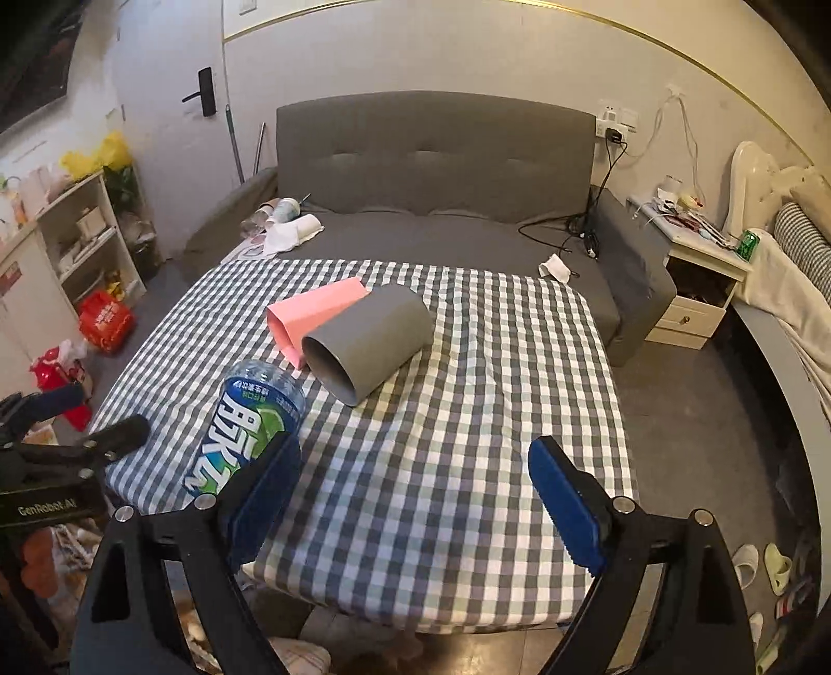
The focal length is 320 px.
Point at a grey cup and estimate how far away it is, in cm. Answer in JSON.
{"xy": [362, 345], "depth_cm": 23.9}
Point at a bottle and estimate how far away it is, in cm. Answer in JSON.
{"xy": [260, 402], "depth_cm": 19.9}
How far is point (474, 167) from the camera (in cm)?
93.2
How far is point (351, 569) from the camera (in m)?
0.175
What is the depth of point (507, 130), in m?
0.837
